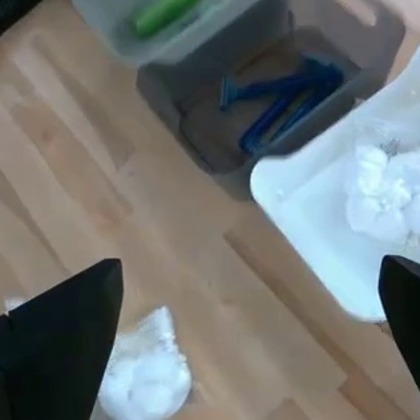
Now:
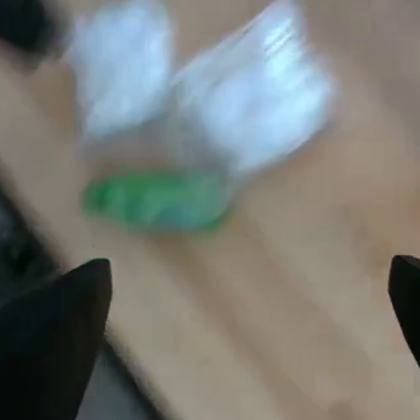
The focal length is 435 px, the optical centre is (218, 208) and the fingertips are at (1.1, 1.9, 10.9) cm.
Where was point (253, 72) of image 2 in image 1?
[151, 351]
